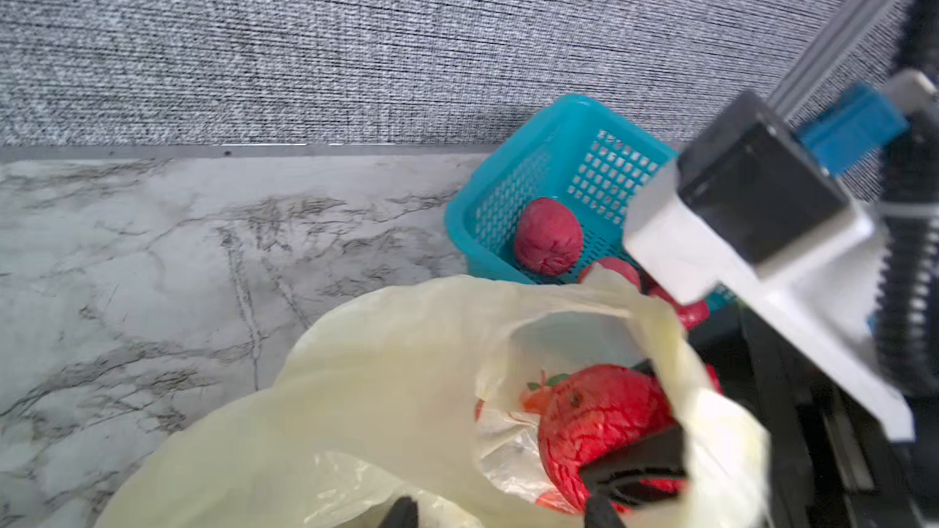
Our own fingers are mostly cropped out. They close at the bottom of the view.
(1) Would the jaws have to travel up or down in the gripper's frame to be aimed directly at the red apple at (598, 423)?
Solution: It's down.
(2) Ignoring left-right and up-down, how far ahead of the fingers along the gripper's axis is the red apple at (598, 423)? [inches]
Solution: 2.1 inches forward.
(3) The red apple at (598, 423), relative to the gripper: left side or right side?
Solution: I'm going with right.
